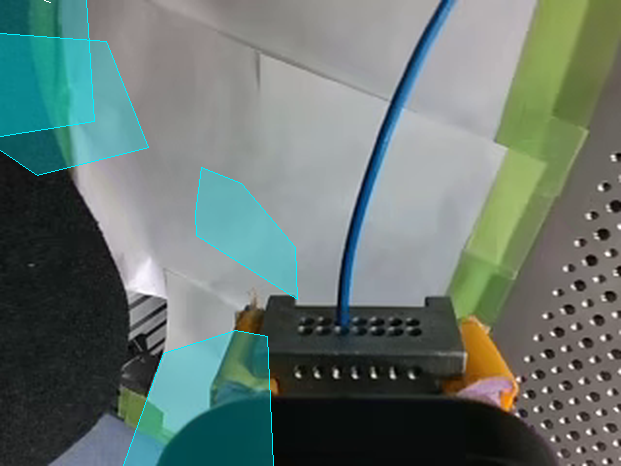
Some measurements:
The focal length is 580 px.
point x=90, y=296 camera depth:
57.6 cm
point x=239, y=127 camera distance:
47.3 cm
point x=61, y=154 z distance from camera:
57.0 cm
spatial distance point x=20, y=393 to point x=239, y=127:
29.9 cm
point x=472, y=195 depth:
39.6 cm
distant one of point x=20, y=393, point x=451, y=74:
point x=20, y=393
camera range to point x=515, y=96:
35.9 cm
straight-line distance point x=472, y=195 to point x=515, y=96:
7.1 cm
